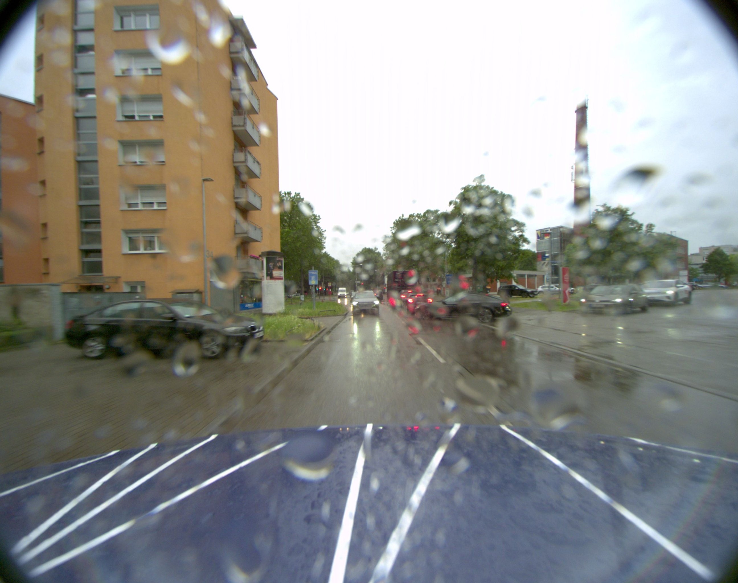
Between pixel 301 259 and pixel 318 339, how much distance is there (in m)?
33.1

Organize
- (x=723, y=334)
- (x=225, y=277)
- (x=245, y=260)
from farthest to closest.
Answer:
1. (x=245, y=260)
2. (x=225, y=277)
3. (x=723, y=334)

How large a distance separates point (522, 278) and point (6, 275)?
68386mm

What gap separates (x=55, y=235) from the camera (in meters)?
16.7

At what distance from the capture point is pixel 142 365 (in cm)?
617

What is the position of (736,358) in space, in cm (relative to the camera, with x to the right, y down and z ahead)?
(773, 135, 547)

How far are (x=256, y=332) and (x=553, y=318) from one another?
13666mm

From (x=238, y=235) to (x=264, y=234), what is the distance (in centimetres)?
552

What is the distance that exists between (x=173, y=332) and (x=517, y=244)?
653 inches

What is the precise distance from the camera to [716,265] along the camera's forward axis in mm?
61032

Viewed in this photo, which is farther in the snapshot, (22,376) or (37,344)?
(37,344)

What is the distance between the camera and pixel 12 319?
8272mm

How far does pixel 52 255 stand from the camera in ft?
55.3

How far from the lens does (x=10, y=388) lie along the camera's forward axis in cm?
471

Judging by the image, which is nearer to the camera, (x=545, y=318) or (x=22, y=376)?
(x=22, y=376)

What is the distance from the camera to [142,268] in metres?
16.2

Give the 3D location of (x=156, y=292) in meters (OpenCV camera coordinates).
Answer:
(-13.43, -0.10, 16.28)

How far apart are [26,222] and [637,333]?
32607 millimetres

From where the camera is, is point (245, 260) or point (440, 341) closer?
point (440, 341)

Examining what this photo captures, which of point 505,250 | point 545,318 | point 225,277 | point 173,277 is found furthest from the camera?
point 225,277

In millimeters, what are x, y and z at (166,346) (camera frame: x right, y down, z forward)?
(-4637, 1179, 5879)

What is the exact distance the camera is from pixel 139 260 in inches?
639

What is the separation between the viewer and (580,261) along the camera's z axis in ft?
88.0
